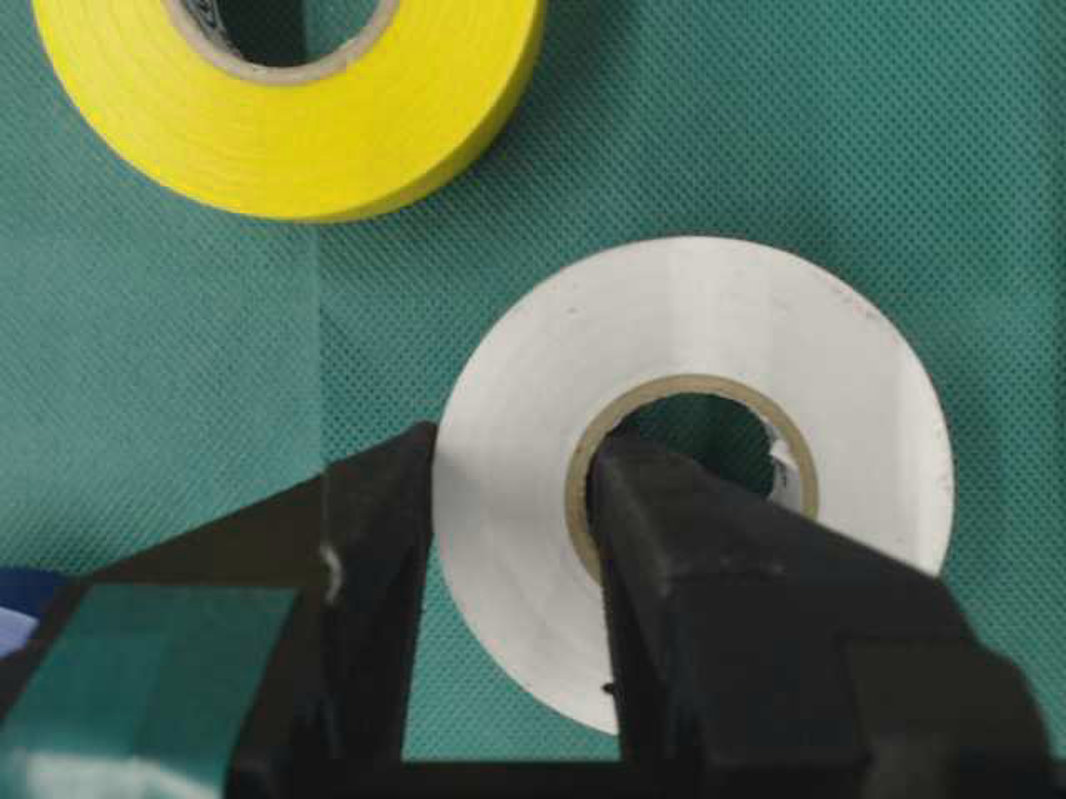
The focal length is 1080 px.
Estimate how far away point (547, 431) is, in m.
0.156
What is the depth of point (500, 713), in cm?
18.3
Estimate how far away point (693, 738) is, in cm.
8.2
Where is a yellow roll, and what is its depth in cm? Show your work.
Position in the image: (298, 117)
Opposite edges: (79, 111), (512, 111)
Size in the image = 512 - 79 = 433 px
True size: about 6.3 cm
Distance from the camera = focal length * true size / size in the image = 1080 * 6.3 / 433 = 15.7 cm
